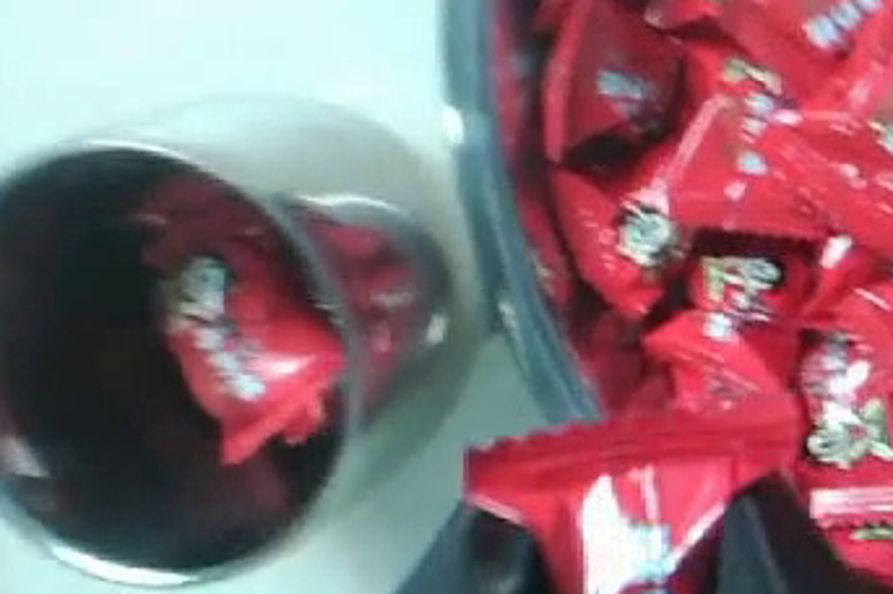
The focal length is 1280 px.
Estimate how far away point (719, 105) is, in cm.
22.6
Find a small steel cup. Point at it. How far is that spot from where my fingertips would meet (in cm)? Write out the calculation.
Where the fingertips would meet: at (630, 555), depth: about 12.0 cm
Small steel cup: at (82, 431), depth: about 21.0 cm
Forward = object depth - fingertip depth = 21.0 - 12.0 = 9.0 cm
Right of the fingertips: about -8.9 cm
Down from the fingertips: about 0.3 cm
Distance = sqrt(forward^2 + right^2 + down^2) = sqrt(9.0^2 + (-8.9)^2 + 0.3^2) = 12.7 cm
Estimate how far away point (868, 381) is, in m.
0.227
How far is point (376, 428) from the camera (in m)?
0.190
